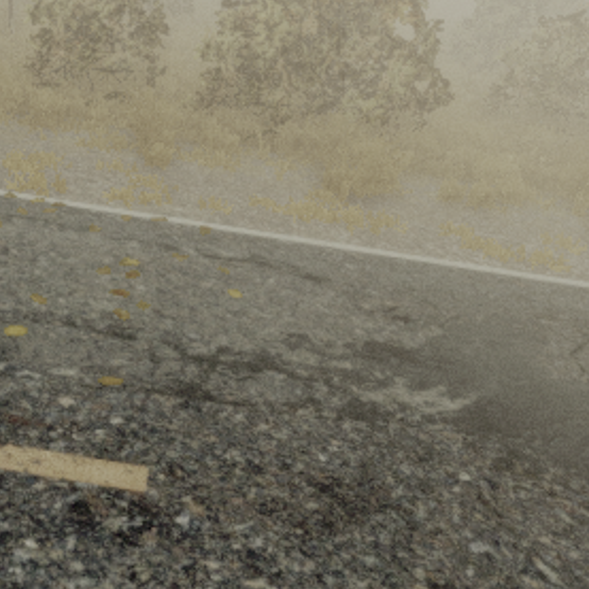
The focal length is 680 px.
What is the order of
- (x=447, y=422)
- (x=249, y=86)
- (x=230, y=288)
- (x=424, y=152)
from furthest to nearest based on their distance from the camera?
(x=424, y=152)
(x=249, y=86)
(x=230, y=288)
(x=447, y=422)

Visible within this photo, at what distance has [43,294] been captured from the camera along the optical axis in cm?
474

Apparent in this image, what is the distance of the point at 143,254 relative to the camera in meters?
5.75

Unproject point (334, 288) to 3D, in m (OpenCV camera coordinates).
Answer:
(0.30, -0.07, 6.04)

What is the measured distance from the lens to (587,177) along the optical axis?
409 inches

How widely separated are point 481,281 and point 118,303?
3.64 metres

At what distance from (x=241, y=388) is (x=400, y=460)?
100cm

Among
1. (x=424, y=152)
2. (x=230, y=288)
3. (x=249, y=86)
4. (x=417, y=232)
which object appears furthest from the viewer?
(x=424, y=152)

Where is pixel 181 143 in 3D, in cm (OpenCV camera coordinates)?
(-161, -214, 940)

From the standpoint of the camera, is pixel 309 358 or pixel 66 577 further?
pixel 309 358

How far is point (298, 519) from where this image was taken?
357 cm

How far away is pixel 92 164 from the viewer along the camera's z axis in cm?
791

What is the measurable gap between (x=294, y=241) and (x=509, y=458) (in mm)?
3054

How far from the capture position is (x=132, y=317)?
15.7 ft

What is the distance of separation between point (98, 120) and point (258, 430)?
665 centimetres

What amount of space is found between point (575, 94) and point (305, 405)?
39.6 feet

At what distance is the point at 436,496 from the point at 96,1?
8.69 m

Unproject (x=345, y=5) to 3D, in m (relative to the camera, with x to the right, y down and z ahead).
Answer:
(0.75, -4.56, 10.84)

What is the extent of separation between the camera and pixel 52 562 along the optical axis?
115 inches

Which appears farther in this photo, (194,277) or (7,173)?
(7,173)

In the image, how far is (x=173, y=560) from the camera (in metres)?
3.14

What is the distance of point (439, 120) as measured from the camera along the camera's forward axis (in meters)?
12.7

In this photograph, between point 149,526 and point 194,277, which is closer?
point 149,526
